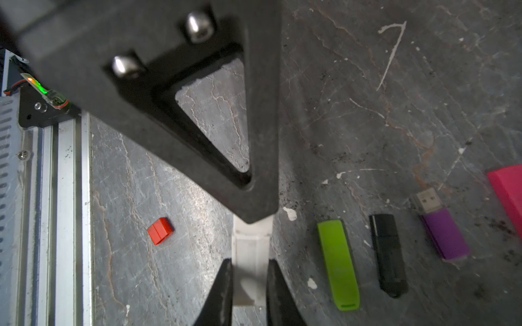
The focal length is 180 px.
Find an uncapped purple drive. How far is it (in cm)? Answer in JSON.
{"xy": [443, 234], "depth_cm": 13.2}
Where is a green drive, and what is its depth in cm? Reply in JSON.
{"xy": [338, 263], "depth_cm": 13.7}
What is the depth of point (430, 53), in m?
0.162
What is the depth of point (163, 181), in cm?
17.9
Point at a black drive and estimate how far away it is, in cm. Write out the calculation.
Position in the image: (388, 254)
Edges: (376, 257), (401, 253)
Apparent size = √((401 − 376)² + (257 − 253)²) = 25 px
Actual size ≈ 1.8 cm
Distance from the camera = focal length × actual size ÷ apparent size = 180 × 1.8 ÷ 25 = 13.0 cm
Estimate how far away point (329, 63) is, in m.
0.174
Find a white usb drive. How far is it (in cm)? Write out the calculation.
Position in the image: (250, 248)
Edges: (231, 259), (269, 262)
Apparent size = √((269 − 231)² + (262 − 259)²) = 38 px
Actual size ≈ 1.8 cm
Distance from the camera = focal length × actual size ÷ apparent size = 180 × 1.8 ÷ 38 = 8.5 cm
